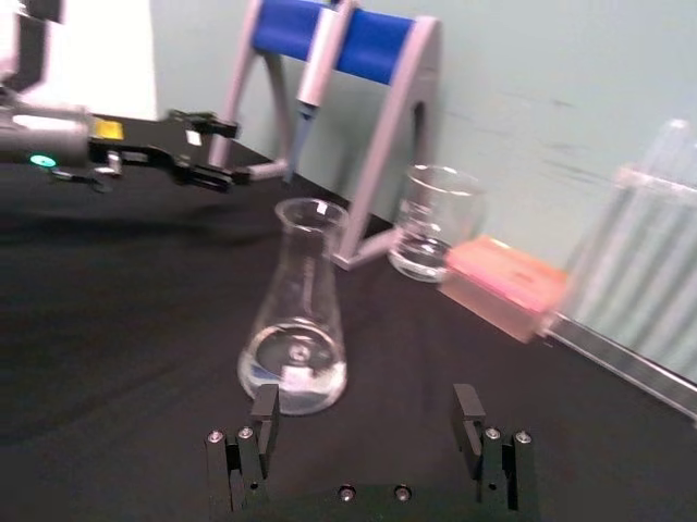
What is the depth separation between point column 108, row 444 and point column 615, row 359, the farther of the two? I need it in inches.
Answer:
~6.2 inches
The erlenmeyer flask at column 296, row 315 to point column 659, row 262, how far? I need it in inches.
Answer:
~14.2 inches
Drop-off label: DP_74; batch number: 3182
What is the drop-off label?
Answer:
The drop-off label is DP_74.
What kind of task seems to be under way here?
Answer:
Robotic handling of lab equipment
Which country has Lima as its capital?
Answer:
Peru
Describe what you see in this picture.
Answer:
A robot gripper faces a black-covered table with lab glassware, a pipette on a stand, a reddish-lidded box and clear tubes in a rack, while another robot arm reaches in from the left.
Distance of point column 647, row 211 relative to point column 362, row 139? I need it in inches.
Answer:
~14.9 inches
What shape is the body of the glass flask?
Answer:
It is cone-shaped, wide at the bottom and narrowing to a neck.
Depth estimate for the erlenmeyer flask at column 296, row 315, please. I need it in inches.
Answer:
~11.5 inches
